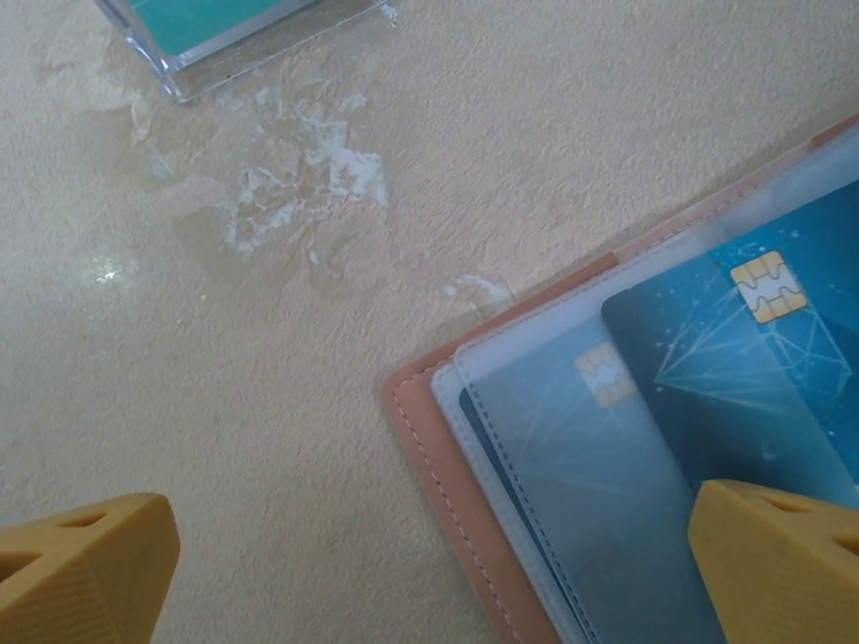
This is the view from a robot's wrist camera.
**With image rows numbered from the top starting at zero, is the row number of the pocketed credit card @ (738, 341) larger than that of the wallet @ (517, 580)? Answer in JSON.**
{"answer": "no"}

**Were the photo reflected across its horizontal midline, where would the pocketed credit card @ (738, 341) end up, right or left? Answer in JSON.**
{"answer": "right"}

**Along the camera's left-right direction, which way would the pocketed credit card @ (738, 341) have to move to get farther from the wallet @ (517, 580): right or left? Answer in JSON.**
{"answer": "right"}

